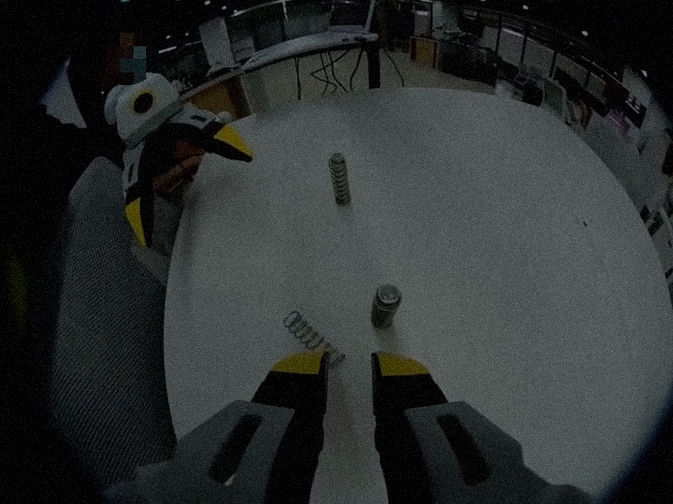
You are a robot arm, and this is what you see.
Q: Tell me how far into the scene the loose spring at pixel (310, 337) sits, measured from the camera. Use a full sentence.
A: The distance between the lens and the loose spring at pixel (310, 337) is 6.3 inches.
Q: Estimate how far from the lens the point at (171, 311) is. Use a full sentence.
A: In camera coordinates, the point at (171, 311) has a depth of 7.1 inches.
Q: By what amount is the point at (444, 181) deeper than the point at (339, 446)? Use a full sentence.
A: The difference in camera distance, the point at (444, 181) minus the point at (339, 446), is 4.8 inches.
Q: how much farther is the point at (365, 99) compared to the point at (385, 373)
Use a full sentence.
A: Compared with the point at (385, 373), the point at (365, 99) is farther from the lens by 11.9 inches.
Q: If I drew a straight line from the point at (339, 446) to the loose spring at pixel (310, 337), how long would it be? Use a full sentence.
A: The straight-line distance between the point at (339, 446) and the loose spring at pixel (310, 337) is 3.5 inches.
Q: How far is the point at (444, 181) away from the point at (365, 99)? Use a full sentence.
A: The vector from the point at (444, 181) to the point at (365, 99) has a length of 11.6 inches.
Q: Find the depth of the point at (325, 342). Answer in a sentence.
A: The camera's distance to the point at (325, 342) comes out to 6.2 inches.
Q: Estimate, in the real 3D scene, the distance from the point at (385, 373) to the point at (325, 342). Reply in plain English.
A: Straight-line distance, the point at (385, 373) to the point at (325, 342): 3.3 inches.
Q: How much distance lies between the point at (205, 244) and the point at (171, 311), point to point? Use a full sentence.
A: The distance separating the point at (205, 244) and the point at (171, 311) is roughly 3.4 inches.
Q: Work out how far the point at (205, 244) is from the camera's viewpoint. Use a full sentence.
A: The point at (205, 244) appears at a camera distance of 8.7 inches.
